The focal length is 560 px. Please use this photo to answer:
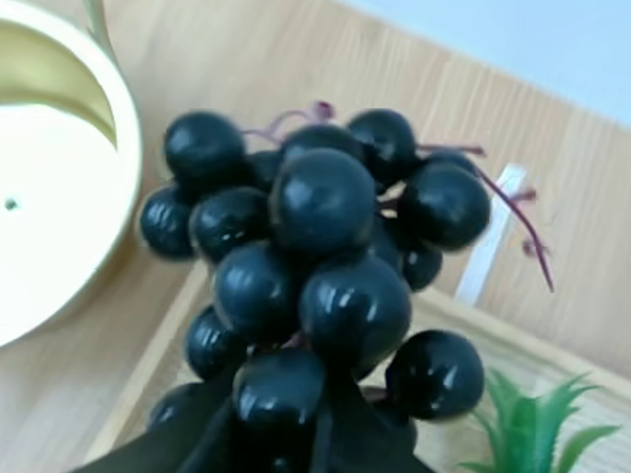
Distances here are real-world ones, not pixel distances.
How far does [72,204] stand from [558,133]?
10.88 inches

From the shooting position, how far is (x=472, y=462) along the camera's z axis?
0.265 meters

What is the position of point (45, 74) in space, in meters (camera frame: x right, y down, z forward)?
(-0.137, -0.083, 0.292)

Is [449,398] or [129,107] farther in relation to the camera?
[129,107]

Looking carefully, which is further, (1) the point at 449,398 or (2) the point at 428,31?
(2) the point at 428,31

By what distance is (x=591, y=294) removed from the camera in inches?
11.64

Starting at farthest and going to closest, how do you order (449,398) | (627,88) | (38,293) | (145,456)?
(627,88) > (38,293) > (449,398) > (145,456)

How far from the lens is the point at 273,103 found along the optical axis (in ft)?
1.067

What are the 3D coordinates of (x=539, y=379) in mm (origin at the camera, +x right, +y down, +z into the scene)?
(113, 72, 274)

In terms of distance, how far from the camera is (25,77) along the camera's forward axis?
298mm

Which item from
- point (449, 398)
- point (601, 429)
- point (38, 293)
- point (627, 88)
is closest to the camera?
point (449, 398)

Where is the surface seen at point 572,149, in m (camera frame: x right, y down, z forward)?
(0.152, -0.052, 0.320)

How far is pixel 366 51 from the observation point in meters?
0.335

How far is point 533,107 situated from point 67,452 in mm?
311

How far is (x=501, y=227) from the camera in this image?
30.6 centimetres

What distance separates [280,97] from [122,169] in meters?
0.120

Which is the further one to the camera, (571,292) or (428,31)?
(428,31)

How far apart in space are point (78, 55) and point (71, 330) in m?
0.134

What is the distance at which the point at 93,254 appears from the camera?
9.01 inches

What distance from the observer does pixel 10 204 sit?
0.304 m

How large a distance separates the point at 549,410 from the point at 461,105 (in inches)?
7.18

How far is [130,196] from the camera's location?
0.774 feet

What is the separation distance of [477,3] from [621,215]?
0.504 ft
